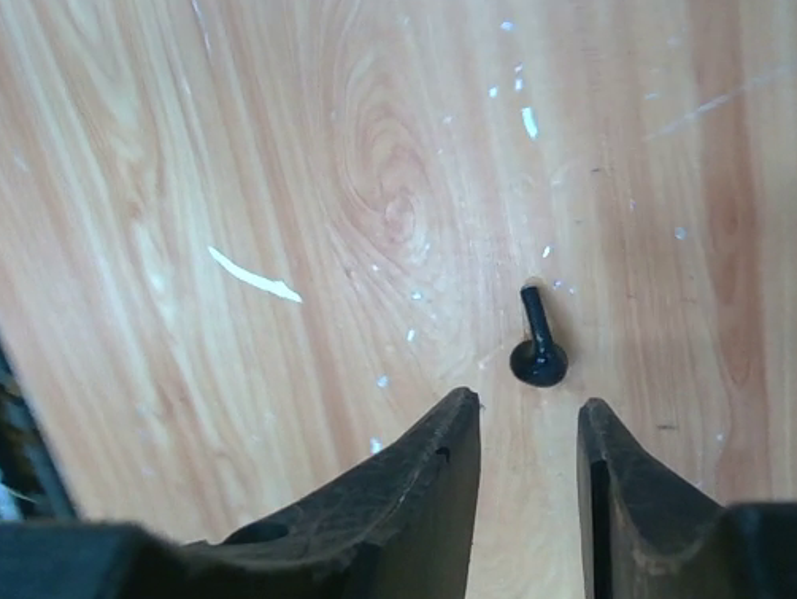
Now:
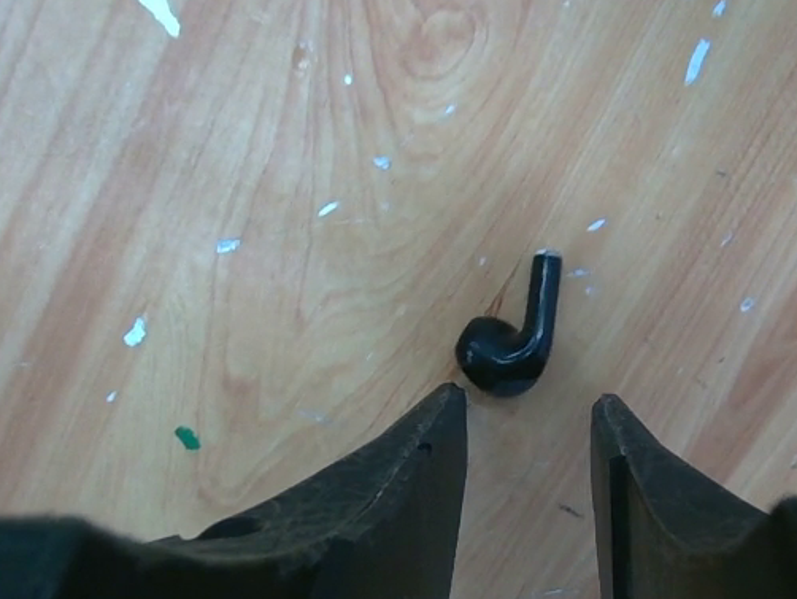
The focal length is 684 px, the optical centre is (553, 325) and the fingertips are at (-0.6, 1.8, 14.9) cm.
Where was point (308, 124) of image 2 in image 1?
[374, 301]
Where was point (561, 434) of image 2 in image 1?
[621, 384]
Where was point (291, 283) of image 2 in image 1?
[421, 382]
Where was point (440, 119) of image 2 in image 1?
[426, 254]
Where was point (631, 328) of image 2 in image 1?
[614, 295]
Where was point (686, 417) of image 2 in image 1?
[698, 329]
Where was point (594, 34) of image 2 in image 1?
[465, 154]
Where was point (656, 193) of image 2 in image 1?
[566, 209]
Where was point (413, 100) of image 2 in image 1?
[408, 255]
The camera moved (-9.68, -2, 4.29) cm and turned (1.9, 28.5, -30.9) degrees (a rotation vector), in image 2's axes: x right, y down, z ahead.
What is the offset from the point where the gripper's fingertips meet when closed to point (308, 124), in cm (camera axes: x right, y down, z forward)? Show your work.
Same point in image 1: (374, 301)
Lens distortion: small
Without the rotation = (374, 301) rotated by (-1.9, -28.5, 30.9) degrees = (-15, 95)
Parallax in x = -15 - 308 = -323 px
Pixels from centre = -15 - 553 = -568 px
Depth = (focal length * move right - pixels from centre * move ahead) / parallax = (684 * (-9.68) - (-568) * 4.29) / (-323) = (-6621.12 - (-2436.72)) / (-323) = -4184.4 / (-323) = 13.0 cm
Right of the camera = (x - centre x) * depth / focal length = (308 - 553) * 13.0 / 684 = -4.7 cm
Down from the camera = (y - centre y) * depth / focal length = (124 - 325) * 13.0 / 684 = -3.8 cm
From the fingertips = (right, down, depth) - fingertips = (-4.7, -3.8, 13.0) - (-0.6, 1.8, 14.9) = (-4.1, -5.6, -1.9) cm
Is that point where the fingertips would close? no
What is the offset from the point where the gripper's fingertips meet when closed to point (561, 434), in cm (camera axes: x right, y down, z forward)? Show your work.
Same point in image 1: (621, 384)
Lens distortion: small
Without the rotation = (621, 384) rotated by (-1.9, -28.5, 30.9) degrees = (230, 344)
Parallax in x = 230 - 561 = -331 px
Pixels from centre = 230 - 553 = -323 px
Depth = (focal length * move right - pixels from centre * move ahead) / parallax = (684 * (-9.68) - (-323) * 4.29) / (-331) = (-6621.12 - (-1385.67)) / (-331) = -5235.45 / (-331) = 15.8 cm
Right of the camera = (x - centre x) * depth / focal length = (561 - 553) * 15.8 / 684 = 0.2 cm
Down from the camera = (y - centre y) * depth / focal length = (434 - 325) * 15.8 / 684 = 2.5 cm
From the fingertips = (right, down, depth) - fingertips = (0.2, 2.5, 15.8) - (-0.6, 1.8, 14.9) = (0.8, 0.7, 0.9) cm
Is that point where the fingertips would close? maybe
